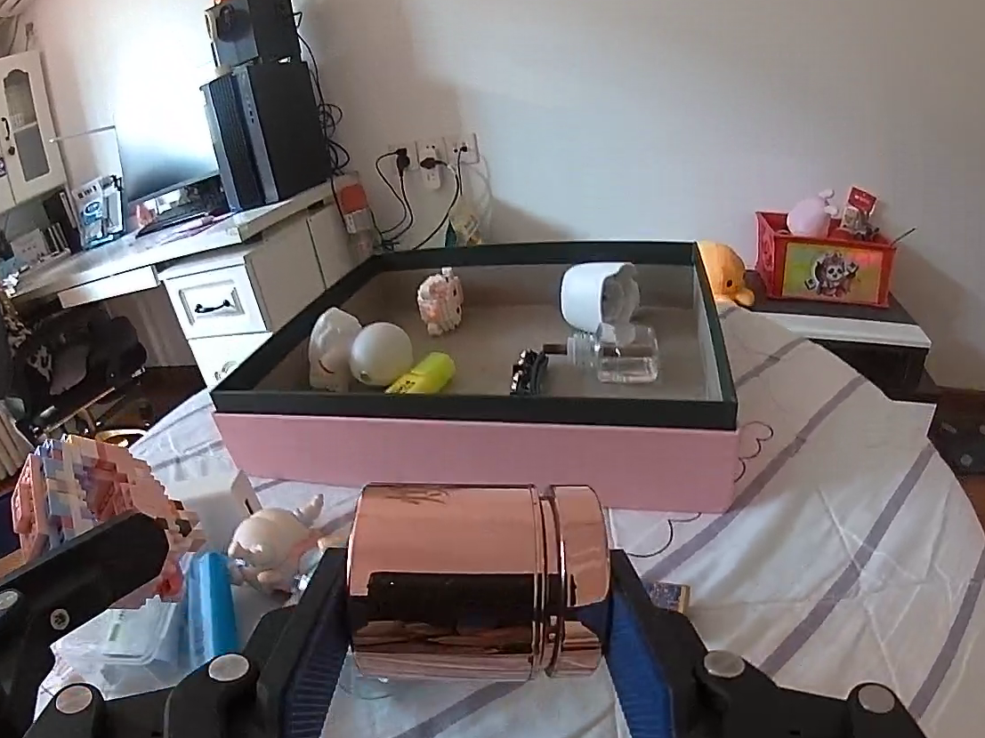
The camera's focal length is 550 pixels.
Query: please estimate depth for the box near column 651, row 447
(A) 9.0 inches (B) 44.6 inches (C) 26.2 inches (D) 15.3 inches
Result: A
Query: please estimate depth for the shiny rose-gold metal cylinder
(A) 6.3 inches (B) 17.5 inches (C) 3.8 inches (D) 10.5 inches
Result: C
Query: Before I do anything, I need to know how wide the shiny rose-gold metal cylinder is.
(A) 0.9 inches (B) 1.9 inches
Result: B
